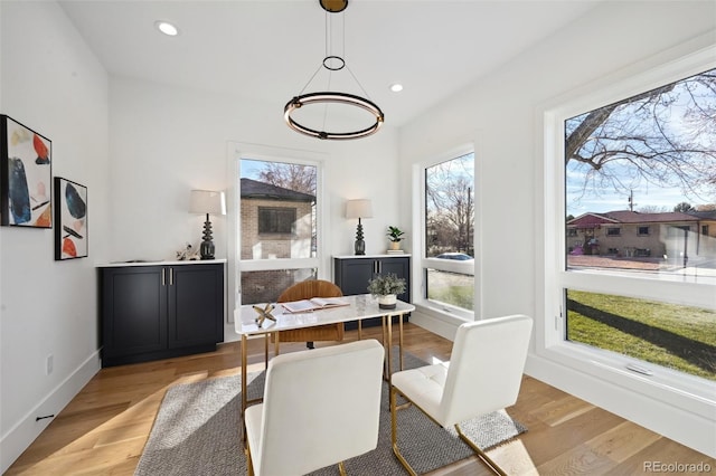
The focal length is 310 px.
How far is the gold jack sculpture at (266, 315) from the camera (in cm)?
198.6
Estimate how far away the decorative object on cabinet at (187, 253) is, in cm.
344.1
